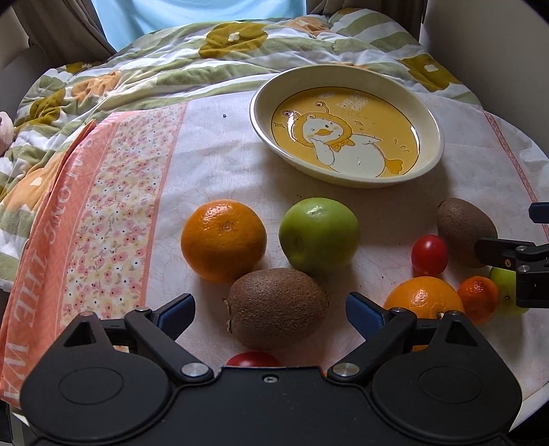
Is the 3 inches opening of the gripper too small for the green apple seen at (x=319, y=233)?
No.
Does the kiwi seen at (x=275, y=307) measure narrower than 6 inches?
Yes.
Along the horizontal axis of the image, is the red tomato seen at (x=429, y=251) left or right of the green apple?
Right.
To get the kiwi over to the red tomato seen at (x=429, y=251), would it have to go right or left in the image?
Right.
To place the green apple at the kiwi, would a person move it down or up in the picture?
Down.
